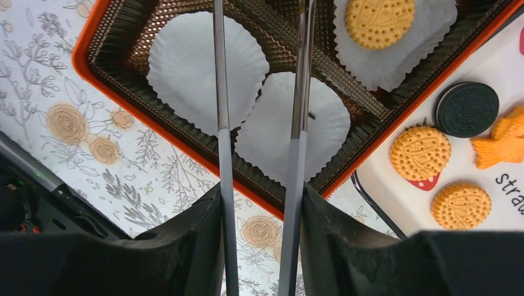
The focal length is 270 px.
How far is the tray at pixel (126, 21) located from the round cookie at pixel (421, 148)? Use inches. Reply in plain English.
A straight line from the tray at pixel (126, 21) to the round cookie at pixel (421, 148) would be 9.9in long.
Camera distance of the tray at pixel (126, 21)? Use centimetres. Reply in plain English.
The distance between the lens and the tray at pixel (126, 21) is 18.7cm.
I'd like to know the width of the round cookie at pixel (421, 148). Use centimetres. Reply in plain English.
The width across the round cookie at pixel (421, 148) works out to 4.7cm.
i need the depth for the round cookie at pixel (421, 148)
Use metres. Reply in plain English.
Relative to the camera, the round cookie at pixel (421, 148) sits at a depth of 0.227m.
